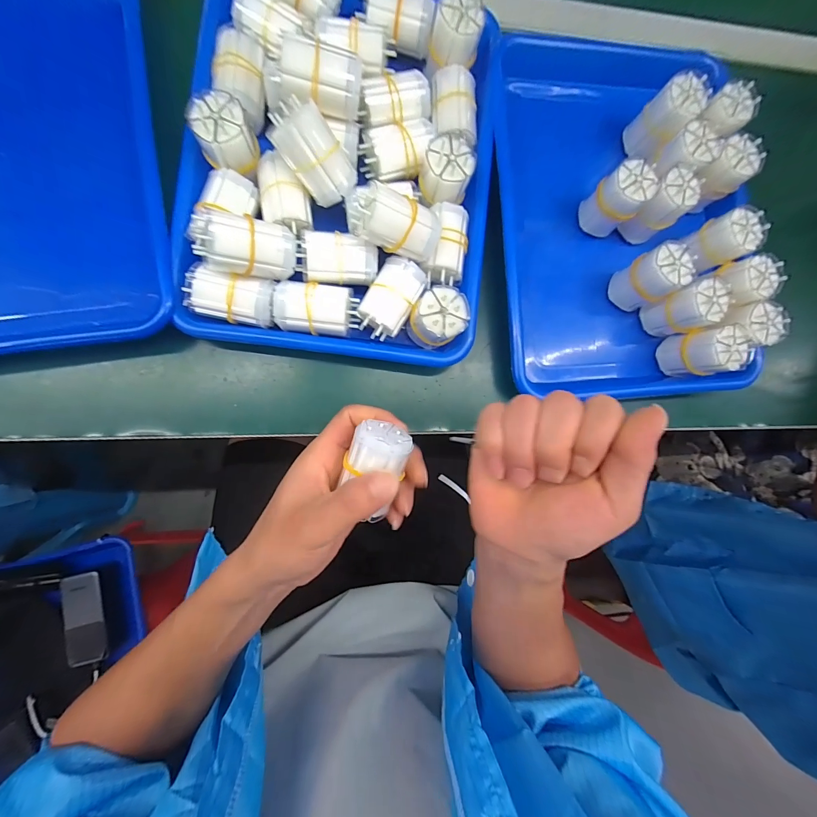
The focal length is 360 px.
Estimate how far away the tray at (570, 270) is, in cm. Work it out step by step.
Endpoints: (628, 47), (628, 398)
True span ≈ 34.0 cm
Span in the image = 398 - 47 = 351 px
Distance = focal length * true span / span in the image = 360 * 34.0 / 351 = 34.9 cm
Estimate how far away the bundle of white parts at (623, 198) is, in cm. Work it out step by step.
Endpoints: (583, 232), (650, 166)
True span ≈ 8.3 cm
Span in the image = sqrt((650 - 583)^2 + (232 - 166)^2) = 94 px
Distance = focal length * true span / span in the image = 360 * 8.3 / 94 = 31.8 cm
